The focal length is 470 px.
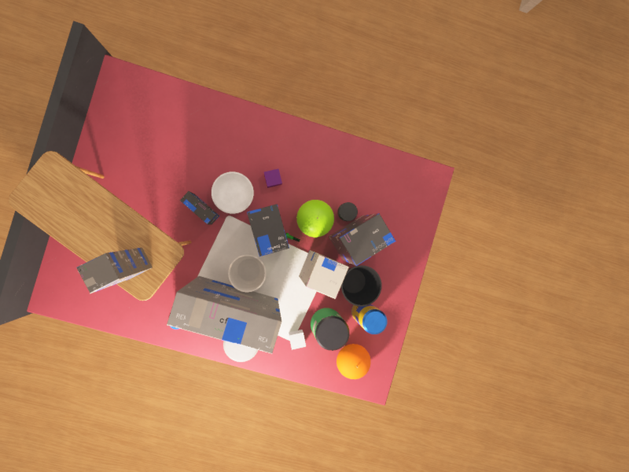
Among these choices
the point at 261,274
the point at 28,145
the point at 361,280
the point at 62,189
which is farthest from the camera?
the point at 28,145

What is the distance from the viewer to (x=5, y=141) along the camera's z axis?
1714 millimetres

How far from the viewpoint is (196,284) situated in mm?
932

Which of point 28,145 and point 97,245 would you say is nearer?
point 97,245

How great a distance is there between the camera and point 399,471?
6.204ft

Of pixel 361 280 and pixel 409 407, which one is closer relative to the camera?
pixel 361 280

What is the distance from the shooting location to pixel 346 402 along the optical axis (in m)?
1.863

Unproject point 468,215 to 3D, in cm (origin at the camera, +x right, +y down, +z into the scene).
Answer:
(62.9, -8.5, 190.4)

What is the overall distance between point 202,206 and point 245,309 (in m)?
0.272

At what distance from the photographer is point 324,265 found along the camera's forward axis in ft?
2.928

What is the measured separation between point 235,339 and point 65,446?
4.531 ft

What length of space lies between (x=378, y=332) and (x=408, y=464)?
1196 mm

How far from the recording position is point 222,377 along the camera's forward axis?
5.940 feet

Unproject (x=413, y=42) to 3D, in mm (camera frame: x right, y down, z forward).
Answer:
(397, -774, 1868)

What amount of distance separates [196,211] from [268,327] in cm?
31.7

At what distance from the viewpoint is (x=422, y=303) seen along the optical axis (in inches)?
74.39

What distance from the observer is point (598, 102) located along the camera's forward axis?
1954 millimetres

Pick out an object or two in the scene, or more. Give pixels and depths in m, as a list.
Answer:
- cup [247,273]: 1.071 m
- box [227,314]: 0.804 m
